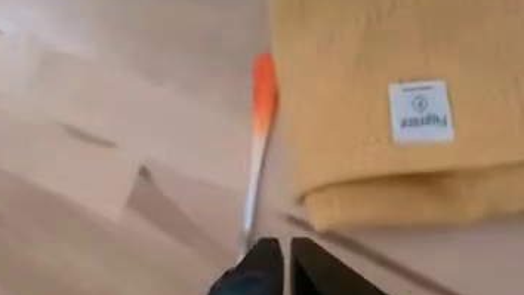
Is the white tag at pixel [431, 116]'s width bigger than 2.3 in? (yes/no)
No.
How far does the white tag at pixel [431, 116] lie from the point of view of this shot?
~9.5 in.
